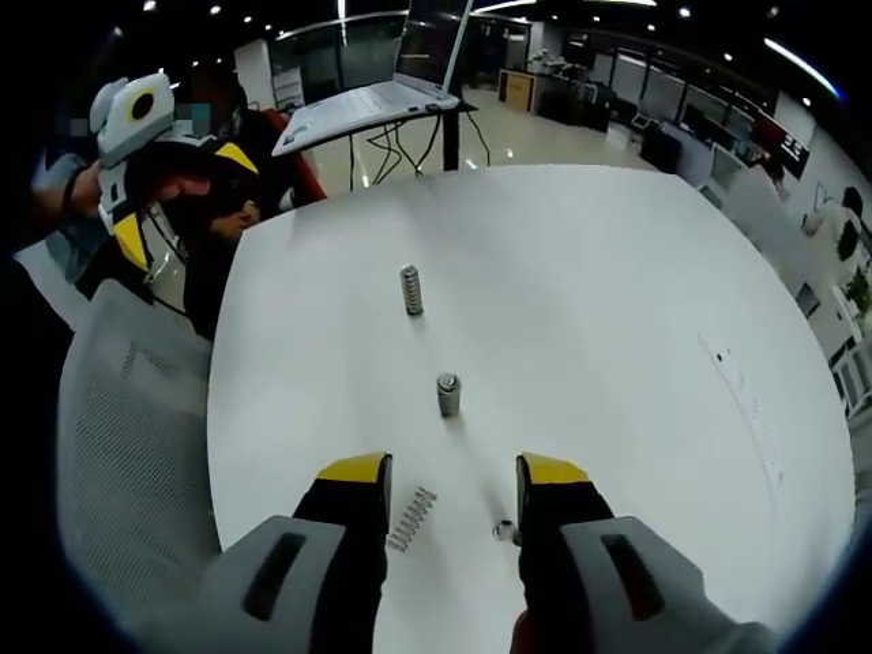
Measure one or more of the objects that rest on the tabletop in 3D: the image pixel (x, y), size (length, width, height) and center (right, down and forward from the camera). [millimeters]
1. small metal cylinder: [448, 386], [14, 10, 58], [9, 52, 201] mm
2. small metal cylinder: [409, 274], [16, 11, 57], [-21, -29, 262] mm

